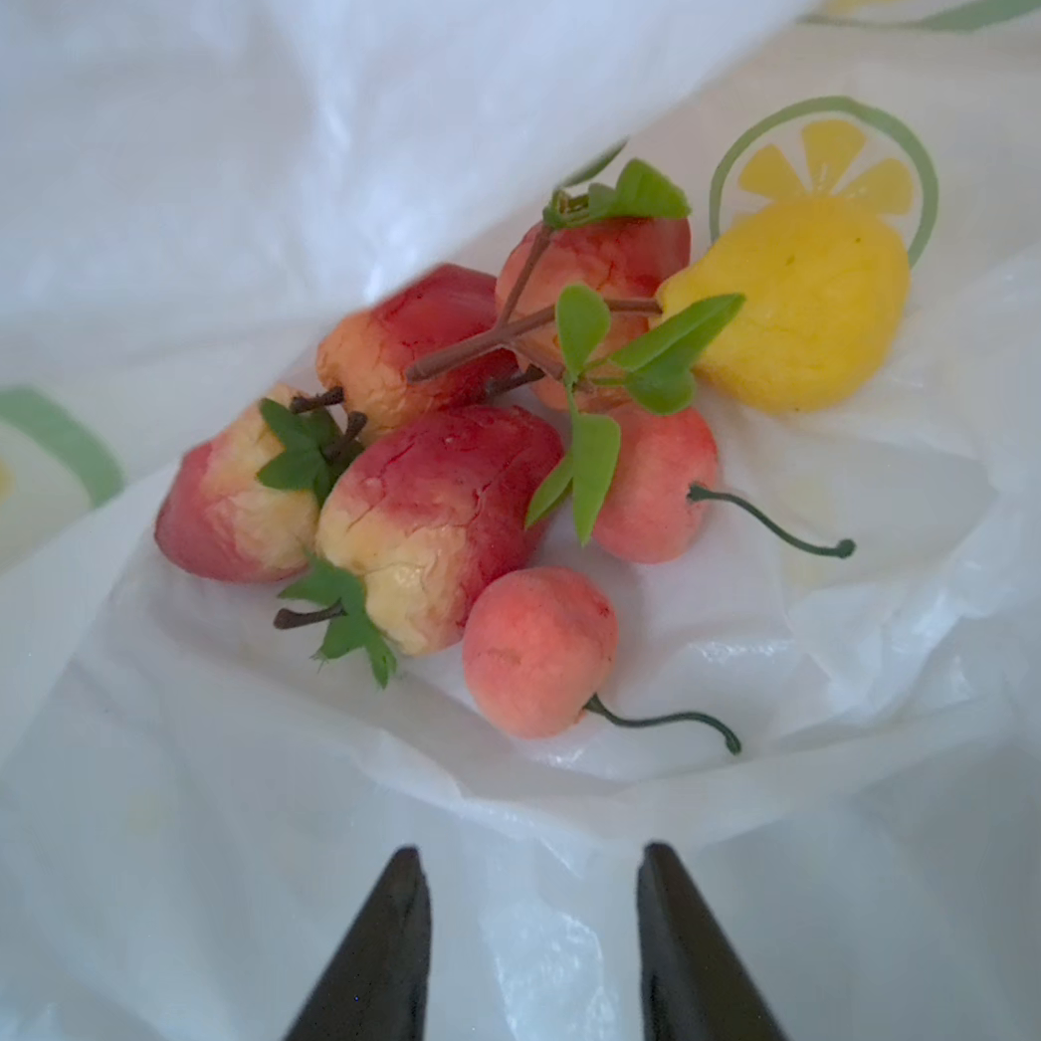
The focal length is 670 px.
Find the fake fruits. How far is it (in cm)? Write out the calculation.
Location: (442, 498)
Endpoints: (365, 596), (530, 413)
Span in pixels = sqrt((530 - 365)^2 + (596 - 413)^2) = 246 px
Actual span ≈ 6.8 cm
Distance = focal length * actual span / span in pixels = 670 * 6.8 / 246 = 18.5 cm
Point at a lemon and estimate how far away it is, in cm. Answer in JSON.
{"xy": [807, 309], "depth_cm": 17.1}
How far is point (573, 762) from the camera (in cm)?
17.2
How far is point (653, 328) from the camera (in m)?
0.18
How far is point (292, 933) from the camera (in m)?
0.17
